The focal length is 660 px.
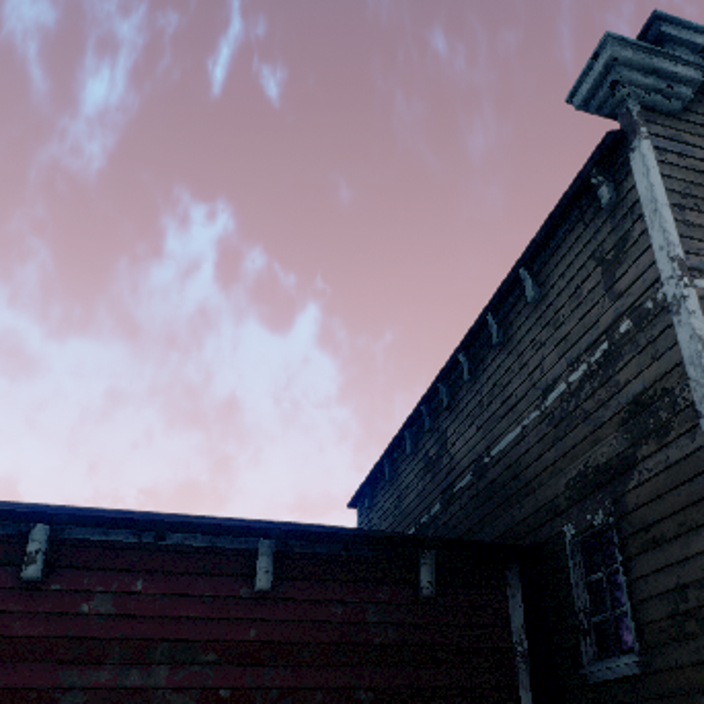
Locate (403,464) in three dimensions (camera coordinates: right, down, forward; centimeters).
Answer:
(113, 248, 1377)

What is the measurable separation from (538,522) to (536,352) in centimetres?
229

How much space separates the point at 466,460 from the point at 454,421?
38.8 inches

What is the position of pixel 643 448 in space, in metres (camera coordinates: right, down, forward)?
(2.90, 0.98, 6.24)

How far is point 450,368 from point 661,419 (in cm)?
550

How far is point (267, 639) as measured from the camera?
6269mm

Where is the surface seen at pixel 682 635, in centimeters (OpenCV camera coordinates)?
(287, 247, 526)

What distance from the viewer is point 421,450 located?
502 inches

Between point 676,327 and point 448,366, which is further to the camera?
point 448,366

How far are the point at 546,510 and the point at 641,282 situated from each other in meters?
2.92

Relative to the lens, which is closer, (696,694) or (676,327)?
(696,694)

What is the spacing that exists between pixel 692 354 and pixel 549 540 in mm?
3012

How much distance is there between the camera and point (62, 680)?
5.70 m

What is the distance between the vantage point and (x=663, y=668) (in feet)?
17.7

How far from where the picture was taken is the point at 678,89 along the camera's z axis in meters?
7.73

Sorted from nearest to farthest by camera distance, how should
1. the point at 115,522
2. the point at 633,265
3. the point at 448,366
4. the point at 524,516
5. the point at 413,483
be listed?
the point at 115,522 → the point at 633,265 → the point at 524,516 → the point at 448,366 → the point at 413,483

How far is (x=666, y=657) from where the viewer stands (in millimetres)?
5400

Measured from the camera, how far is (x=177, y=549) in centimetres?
656

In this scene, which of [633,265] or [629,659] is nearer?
[629,659]

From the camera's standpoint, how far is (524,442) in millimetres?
8679

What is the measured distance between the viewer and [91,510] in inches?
298

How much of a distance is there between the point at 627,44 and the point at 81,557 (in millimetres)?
7969

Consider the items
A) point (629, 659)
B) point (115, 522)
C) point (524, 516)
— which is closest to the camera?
point (629, 659)
